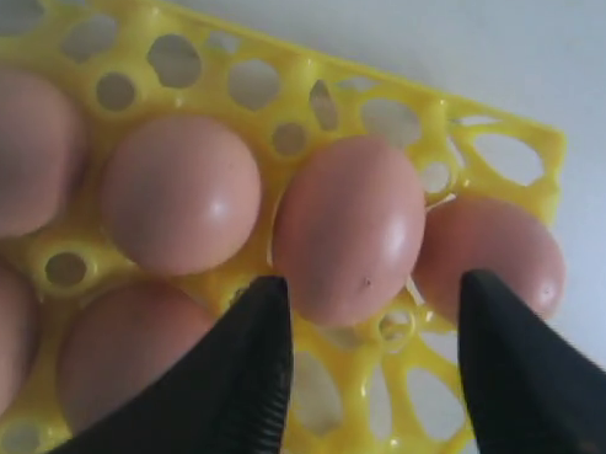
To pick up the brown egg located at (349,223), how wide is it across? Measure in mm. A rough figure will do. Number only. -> 39
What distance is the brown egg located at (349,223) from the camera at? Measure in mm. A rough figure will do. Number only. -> 149
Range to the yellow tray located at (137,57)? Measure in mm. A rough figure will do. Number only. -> 166
